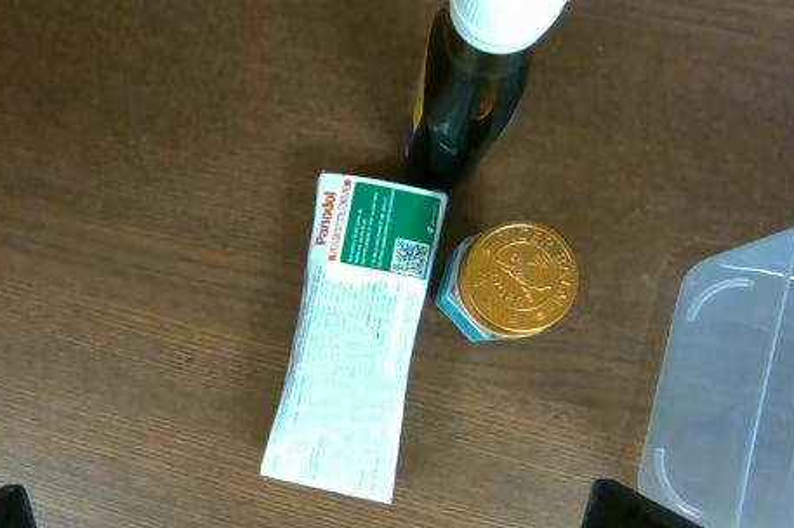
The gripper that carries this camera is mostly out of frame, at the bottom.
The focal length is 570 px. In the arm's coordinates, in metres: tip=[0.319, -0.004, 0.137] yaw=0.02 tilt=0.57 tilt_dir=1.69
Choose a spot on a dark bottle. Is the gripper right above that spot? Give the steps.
Dark bottle: pixel (483, 33)
Going straight down, the gripper lands at: (331, 440)
Gap right in the picture ≈ 0.042 m
Gap up in the picture ≈ 0.114 m
Picture right, in the arm's axes = (cos(yaw), sin(yaw)) = (cos(0.02), sin(0.02)) = (1.000, 0.020)
Picture up, in the arm's axes = (-sin(yaw), cos(yaw)) = (-0.020, 1.000)
Move = gap right * picture right + gap up * picture up = 0.042 * (1.000, 0.020) + 0.114 * (-0.020, 1.000) = (0.040, 0.115) m
New position = tip + move = (0.319, -0.004) + (0.040, 0.115) = (0.359, 0.111) m
Length of the move = sqrt(0.040^2 + 0.115^2) = 0.122 m
Lined up (within 0.02 m)? 0.122 >= 0.02, so no
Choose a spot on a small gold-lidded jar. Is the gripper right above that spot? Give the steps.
Small gold-lidded jar: pixel (511, 275)
Going straight down, the gripper lands at: (331, 440)
Gap right in the picture ≈ 0.061 m
Gap up in the picture ≈ 0.058 m
Picture right, in the arm's axes = (cos(yaw), sin(yaw)) = (cos(0.02), sin(0.02)) = (1.000, 0.020)
Picture up, in the arm's axes = (-sin(yaw), cos(yaw)) = (-0.020, 1.000)
Move = gap right * picture right + gap up * picture up = 0.061 * (1.000, 0.020) + 0.058 * (-0.020, 1.000) = (0.060, 0.059) m
New position = tip + move = (0.319, -0.004) + (0.060, 0.059) = (0.379, 0.055) m
Length of the move = sqrt(0.060^2 + 0.059^2) = 0.084 m
Lined up (within 0.02 m)? 0.084 >= 0.02, so no
